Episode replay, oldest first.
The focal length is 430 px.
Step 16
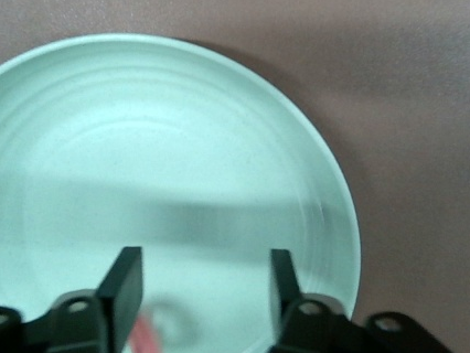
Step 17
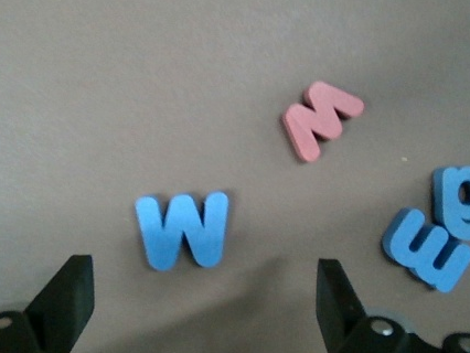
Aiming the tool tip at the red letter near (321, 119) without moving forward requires 0.05 m right and 0.06 m up.
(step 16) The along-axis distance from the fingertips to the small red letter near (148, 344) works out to 0.05 m.
